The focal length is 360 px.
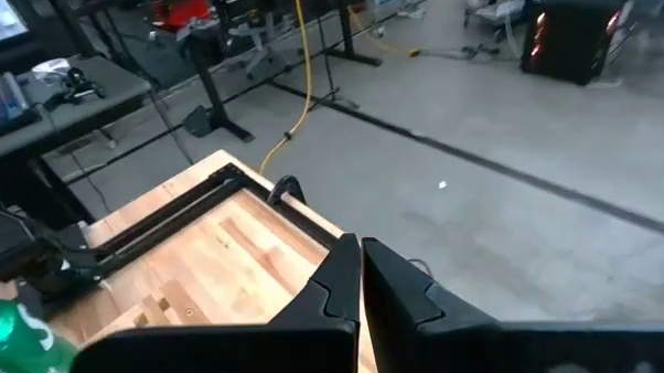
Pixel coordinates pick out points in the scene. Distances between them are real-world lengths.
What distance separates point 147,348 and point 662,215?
2106 mm

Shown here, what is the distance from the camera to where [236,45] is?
3555mm

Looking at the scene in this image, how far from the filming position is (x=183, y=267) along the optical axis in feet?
2.06

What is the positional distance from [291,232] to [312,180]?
1.47 metres

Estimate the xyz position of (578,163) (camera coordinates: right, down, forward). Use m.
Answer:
(1.302, -0.120, 1.867)

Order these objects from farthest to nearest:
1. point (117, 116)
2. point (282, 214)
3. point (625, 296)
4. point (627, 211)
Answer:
point (627, 211)
point (625, 296)
point (117, 116)
point (282, 214)

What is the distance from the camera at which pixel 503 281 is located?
4.676 ft

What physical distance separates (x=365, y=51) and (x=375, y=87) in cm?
78.7

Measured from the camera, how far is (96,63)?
3.719 ft

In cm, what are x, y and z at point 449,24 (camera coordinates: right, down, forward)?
(120.7, -166.0, 364.8)

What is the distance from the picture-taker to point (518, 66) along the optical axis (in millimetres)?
2768

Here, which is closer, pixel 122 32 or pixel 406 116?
pixel 406 116

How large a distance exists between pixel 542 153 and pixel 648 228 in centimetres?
62.0

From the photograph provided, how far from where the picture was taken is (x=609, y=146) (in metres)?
1.93

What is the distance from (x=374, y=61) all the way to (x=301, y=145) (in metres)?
1.30

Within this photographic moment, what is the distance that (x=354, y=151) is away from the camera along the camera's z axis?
2.26 metres

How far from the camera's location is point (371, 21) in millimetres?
4077

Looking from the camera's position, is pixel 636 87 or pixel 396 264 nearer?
pixel 396 264

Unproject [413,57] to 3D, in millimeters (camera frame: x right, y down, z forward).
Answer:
(727, -1151, 3191)

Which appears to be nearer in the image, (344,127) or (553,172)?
(553,172)

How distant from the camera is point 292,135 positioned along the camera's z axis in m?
2.53

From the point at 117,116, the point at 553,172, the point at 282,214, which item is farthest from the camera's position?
the point at 553,172

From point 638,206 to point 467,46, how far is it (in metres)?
2.06
